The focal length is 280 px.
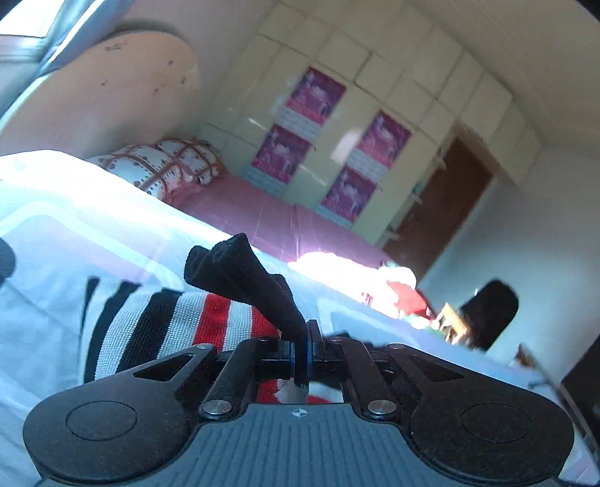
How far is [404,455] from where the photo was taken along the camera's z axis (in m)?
0.04

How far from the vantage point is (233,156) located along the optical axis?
7.900 feet

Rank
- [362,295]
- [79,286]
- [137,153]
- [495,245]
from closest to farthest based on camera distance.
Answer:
[79,286], [137,153], [362,295], [495,245]

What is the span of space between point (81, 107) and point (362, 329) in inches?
41.99

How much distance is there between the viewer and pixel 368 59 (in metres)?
2.03

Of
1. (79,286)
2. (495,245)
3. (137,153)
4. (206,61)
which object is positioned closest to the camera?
(79,286)

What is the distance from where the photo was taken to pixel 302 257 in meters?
1.34

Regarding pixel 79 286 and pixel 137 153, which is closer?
pixel 79 286

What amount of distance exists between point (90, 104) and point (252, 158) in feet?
6.04

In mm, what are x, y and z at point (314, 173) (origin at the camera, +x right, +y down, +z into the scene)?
(129, -812, 2555)

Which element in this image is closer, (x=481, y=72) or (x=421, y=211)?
(x=481, y=72)

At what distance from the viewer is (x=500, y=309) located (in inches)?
93.07

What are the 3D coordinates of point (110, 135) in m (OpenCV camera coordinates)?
(-0.810, -0.531, 0.914)

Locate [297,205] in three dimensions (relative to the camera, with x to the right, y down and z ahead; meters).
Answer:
(-0.023, -0.407, 2.096)

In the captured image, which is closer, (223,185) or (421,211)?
(223,185)

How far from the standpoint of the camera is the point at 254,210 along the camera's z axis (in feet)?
5.36

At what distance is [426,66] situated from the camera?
2033 millimetres

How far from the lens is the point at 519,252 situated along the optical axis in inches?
97.53

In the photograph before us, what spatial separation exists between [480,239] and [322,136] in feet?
7.88

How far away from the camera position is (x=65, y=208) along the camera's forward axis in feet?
0.85

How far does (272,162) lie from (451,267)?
2684 mm

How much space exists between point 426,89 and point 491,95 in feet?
2.83

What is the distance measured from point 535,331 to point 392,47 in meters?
3.06
